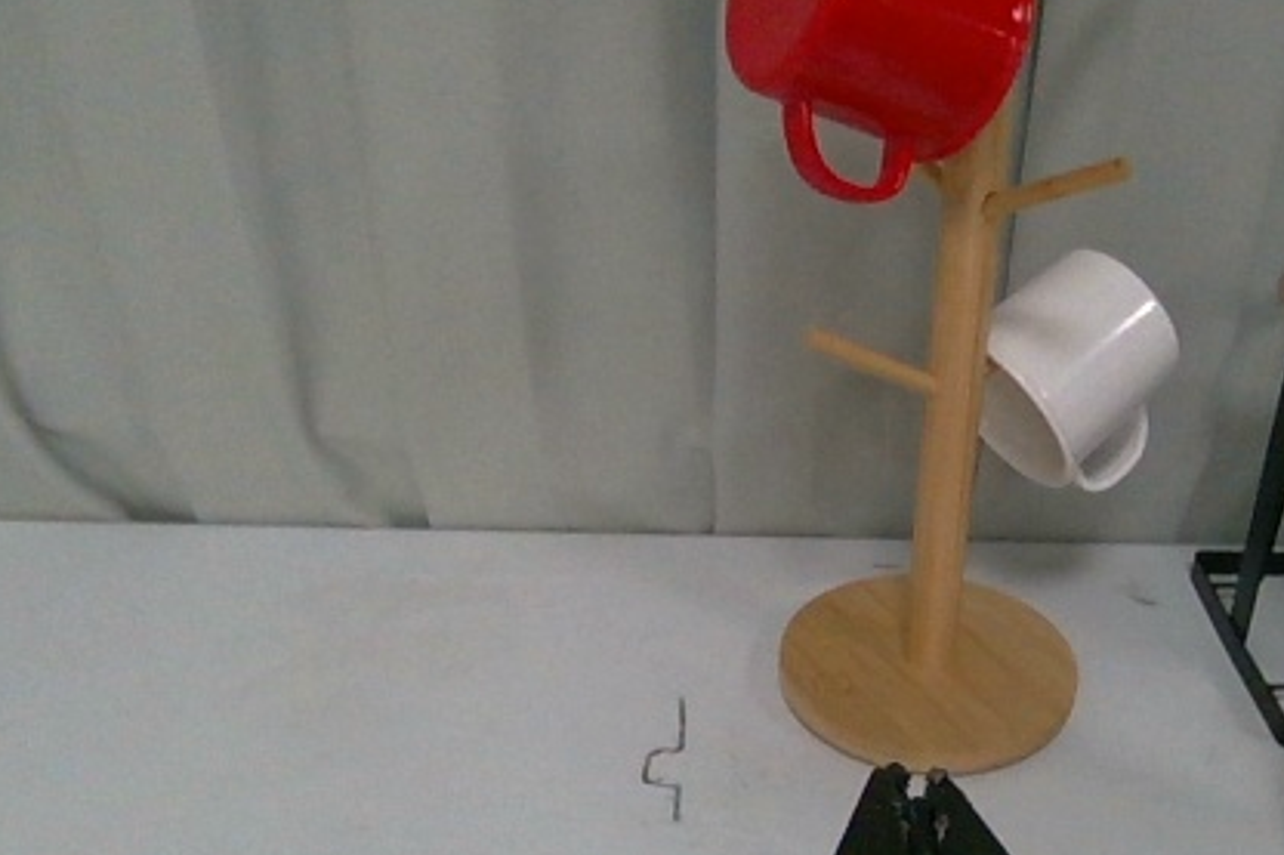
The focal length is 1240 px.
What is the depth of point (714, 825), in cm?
45.4
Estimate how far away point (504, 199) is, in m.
0.499
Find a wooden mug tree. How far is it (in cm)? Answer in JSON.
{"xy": [921, 668], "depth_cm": 51.0}
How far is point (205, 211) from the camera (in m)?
0.501
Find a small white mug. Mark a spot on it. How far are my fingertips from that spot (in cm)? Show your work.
Where the fingertips would meet: pixel (881, 777), depth ≈ 10.2 cm
Small white mug: pixel (1078, 344), depth ≈ 44.8 cm
Forward = object depth − fingertip depth = 44.8 − 10.2 = 34.6 cm
Right of the fingertips ≈ 10.2 cm
Down from the fingertips ≈ -8.5 cm
Straight-line distance = √(forward² + right² + down²) = √(34.6² + 10.2² + (-8.5)²) = 37.1 cm
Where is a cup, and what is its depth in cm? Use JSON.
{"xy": [881, 13], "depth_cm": 34.1}
